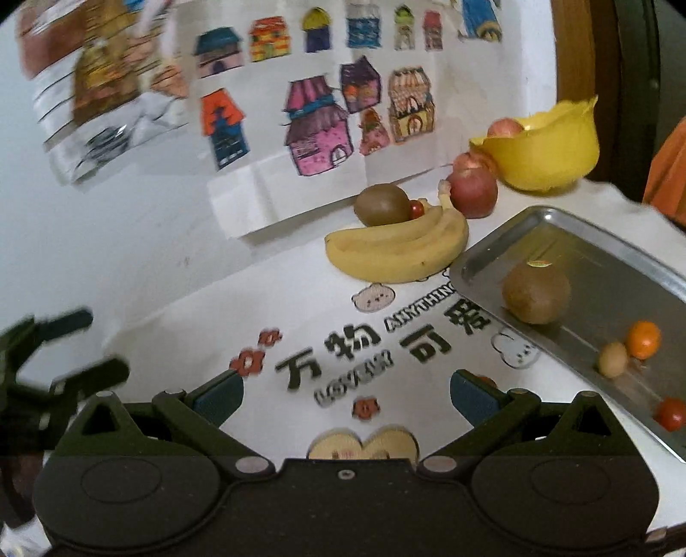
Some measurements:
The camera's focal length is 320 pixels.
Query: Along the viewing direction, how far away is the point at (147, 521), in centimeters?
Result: About 3.5 centimetres.
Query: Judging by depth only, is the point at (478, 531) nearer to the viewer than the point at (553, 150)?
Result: Yes.
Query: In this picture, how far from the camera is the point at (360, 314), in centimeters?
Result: About 27.6 centimetres.
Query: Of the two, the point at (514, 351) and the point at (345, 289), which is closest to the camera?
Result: The point at (514, 351).
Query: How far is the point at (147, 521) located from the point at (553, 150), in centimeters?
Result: About 45.2 centimetres.
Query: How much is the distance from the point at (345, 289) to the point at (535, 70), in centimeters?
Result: About 55.7 centimetres.
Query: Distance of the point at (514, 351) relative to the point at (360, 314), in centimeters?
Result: About 13.2 centimetres.
